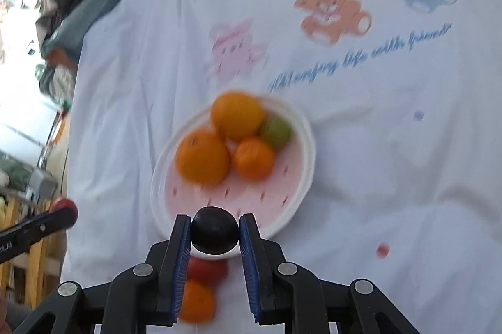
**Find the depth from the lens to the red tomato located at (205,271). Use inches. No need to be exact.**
Around 9 inches.

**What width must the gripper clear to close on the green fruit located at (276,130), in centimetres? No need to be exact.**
I'd estimate 3 centimetres.

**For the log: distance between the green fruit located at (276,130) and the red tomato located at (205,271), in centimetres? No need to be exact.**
roughly 15 centimetres

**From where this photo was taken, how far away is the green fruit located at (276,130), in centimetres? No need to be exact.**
It's about 25 centimetres away.

